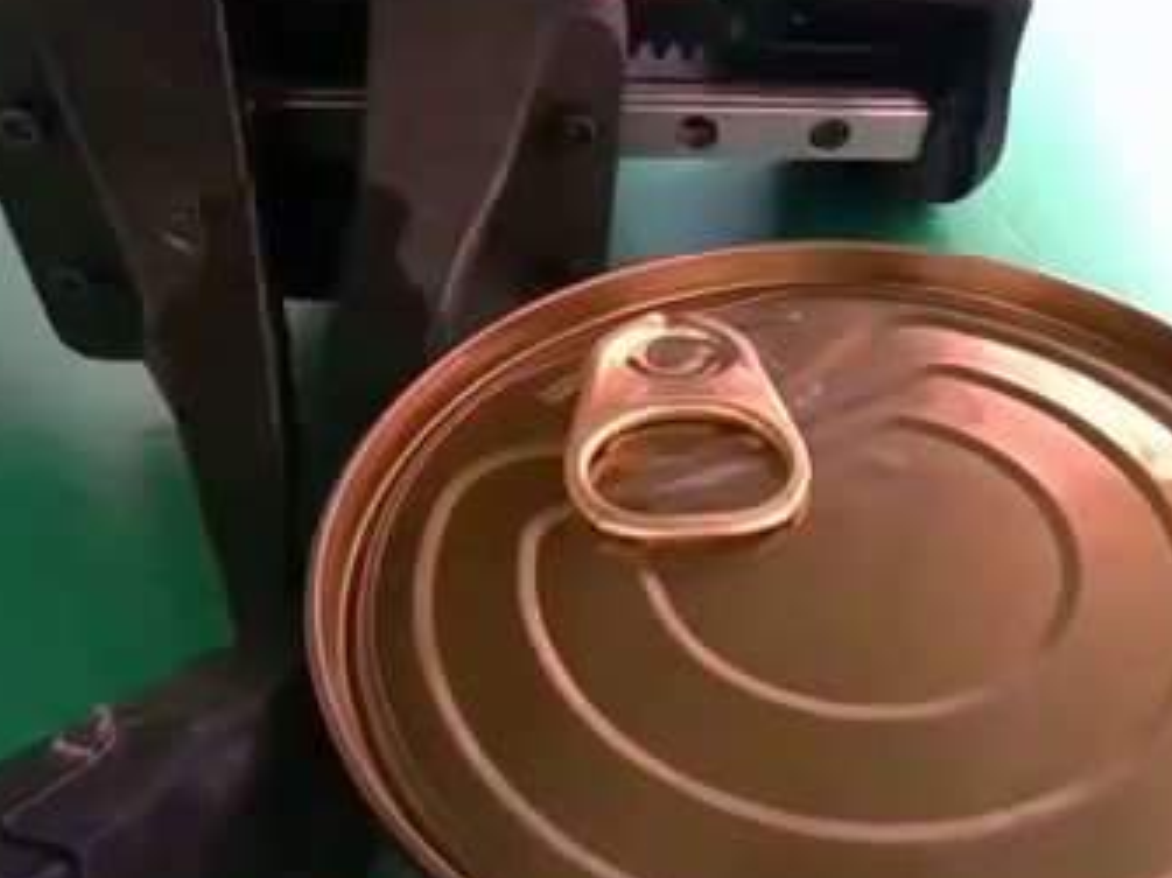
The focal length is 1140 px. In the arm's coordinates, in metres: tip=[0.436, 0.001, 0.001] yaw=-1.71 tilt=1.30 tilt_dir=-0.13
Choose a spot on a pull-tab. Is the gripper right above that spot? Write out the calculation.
Pull-tab: pixel (683, 439)
Going straight down, the gripper lands at: (866, 633)
Offset right in the picture ≈ -0.016 m
Offset up in the picture ≈ 0.001 m
Picture right, in the arm's axes = (cos(yaw), sin(yaw)) = (cos(-1.71), sin(-1.71)) = (-0.139, -0.990)
Picture up, in the arm's axes = (-sin(yaw), cos(yaw)) = (0.990, -0.139)
Move = offset right × picture right + offset up × picture up = -0.016 × (-0.139, -0.990) + 0.001 × (0.990, -0.139) = (0.003, 0.016) m
Goal = tip + move = (0.436, 0.001) + (0.003, 0.016) = (0.439, 0.017) m
Length of the move = √(0.003² + 0.016²) = 0.016 m
Lined up (within 0.02 m)? 0.016 < 0.02, so yes
